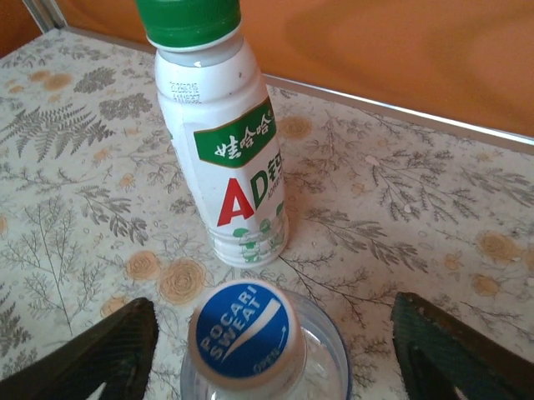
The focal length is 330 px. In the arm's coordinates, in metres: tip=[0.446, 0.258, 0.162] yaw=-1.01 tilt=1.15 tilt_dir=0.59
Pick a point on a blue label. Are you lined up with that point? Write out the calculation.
Blue label: pixel (244, 321)
Going straight down, the gripper lands at: (275, 311)
Offset right in the picture ≈ -0.006 m
Offset up in the picture ≈ -0.008 m
Picture right, in the arm's axes = (cos(yaw), sin(yaw)) = (cos(-1.01), sin(-1.01)) = (0.532, -0.847)
Picture up, in the arm's axes = (-sin(yaw), cos(yaw)) = (0.847, 0.532)
Move = offset right × picture right + offset up × picture up = -0.006 × (0.532, -0.847) + (-0.008) × (0.847, 0.532) = (-0.010, 0.001) m
Goal = tip + move = (0.446, 0.258) + (-0.010, 0.001) = (0.436, 0.259) m
Length of the move = √((-0.010)² + 0.001²) = 0.010 m
Lined up (within 0.02 m)? 0.010 < 0.02, so yes
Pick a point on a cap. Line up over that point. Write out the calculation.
Cap: pixel (175, 22)
Going straight down, the gripper lands at: (275, 311)
Offset right in the picture ≈ -0.031 m
Offset up in the picture ≈ 0.090 m
Picture right, in the arm's axes = (cos(yaw), sin(yaw)) = (cos(-1.01), sin(-1.01)) = (0.532, -0.847)
Picture up, in the arm's axes = (-sin(yaw), cos(yaw)) = (0.847, 0.532)
Move = offset right × picture right + offset up × picture up = -0.031 × (0.532, -0.847) + 0.090 × (0.847, 0.532) = (0.060, 0.074) m
Goal = tip + move = (0.446, 0.258) + (0.060, 0.074) = (0.506, 0.332) m
Length of the move = √(0.060² + 0.074²) = 0.095 m
Lined up before moving (within 0.02 m)? 0.095 ≥ 0.02, so no
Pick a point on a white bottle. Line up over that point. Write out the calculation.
White bottle: pixel (212, 89)
Going straight down, the gripper lands at: (275, 311)
Offset right in the picture ≈ -0.023 m
Offset up in the picture ≈ 0.089 m
Picture right, in the arm's axes = (cos(yaw), sin(yaw)) = (cos(-1.01), sin(-1.01)) = (0.532, -0.847)
Picture up, in the arm's axes = (-sin(yaw), cos(yaw)) = (0.847, 0.532)
Move = offset right × picture right + offset up × picture up = -0.023 × (0.532, -0.847) + 0.089 × (0.847, 0.532) = (0.063, 0.067) m
Goal = tip + move = (0.446, 0.258) + (0.063, 0.067) = (0.509, 0.325) m
Length of the move = √(0.063² + 0.067²) = 0.092 m
Lined up before moving (within 0.02 m)? 0.092 ≥ 0.02, so no
